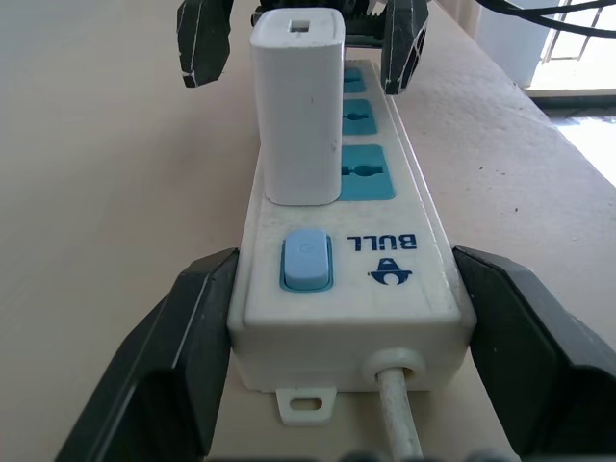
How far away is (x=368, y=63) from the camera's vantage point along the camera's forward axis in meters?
0.21

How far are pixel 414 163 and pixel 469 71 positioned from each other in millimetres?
180

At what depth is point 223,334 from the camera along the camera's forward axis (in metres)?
0.09

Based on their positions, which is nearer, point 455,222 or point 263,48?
point 263,48

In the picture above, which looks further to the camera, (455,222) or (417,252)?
(455,222)

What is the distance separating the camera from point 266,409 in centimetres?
10.3

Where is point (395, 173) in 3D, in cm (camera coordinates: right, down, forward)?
(2.9, -2.0, 12.9)

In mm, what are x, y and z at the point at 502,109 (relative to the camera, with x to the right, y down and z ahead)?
(117, -74, 227)

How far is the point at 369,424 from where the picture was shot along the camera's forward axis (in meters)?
0.10

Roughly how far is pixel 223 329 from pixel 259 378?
2.3 centimetres

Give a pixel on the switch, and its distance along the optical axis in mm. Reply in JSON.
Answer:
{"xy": [307, 261], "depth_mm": 94}

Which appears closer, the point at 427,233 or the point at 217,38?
the point at 427,233

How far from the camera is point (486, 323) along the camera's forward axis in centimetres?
8.3

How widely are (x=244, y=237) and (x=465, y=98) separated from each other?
195mm

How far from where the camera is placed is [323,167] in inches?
4.25

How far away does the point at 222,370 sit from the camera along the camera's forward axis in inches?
3.27

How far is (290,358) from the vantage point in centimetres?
9.3

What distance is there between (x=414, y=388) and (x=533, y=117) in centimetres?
19.0
